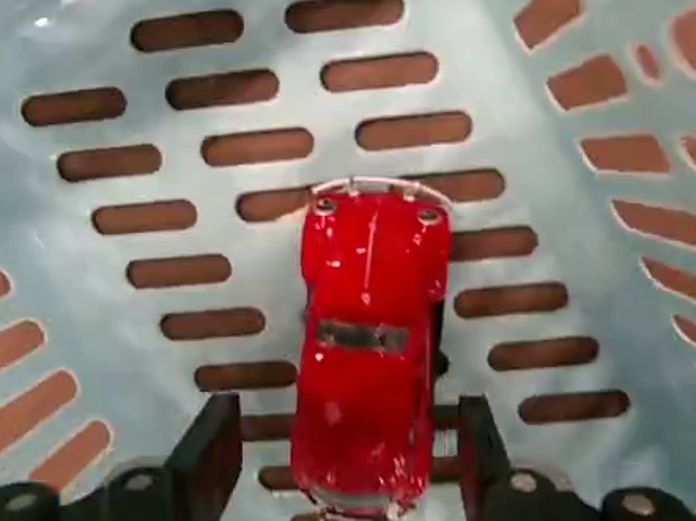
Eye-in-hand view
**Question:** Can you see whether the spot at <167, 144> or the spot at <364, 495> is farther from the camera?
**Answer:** The spot at <167, 144> is the farther one.

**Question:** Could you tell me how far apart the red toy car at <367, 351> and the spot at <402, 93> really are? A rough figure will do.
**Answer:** It comes to 0.08 m.

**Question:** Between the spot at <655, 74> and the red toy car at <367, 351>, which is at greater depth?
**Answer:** The red toy car at <367, 351> is further.

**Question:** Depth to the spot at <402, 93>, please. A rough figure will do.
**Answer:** I'd estimate 0.19 m.

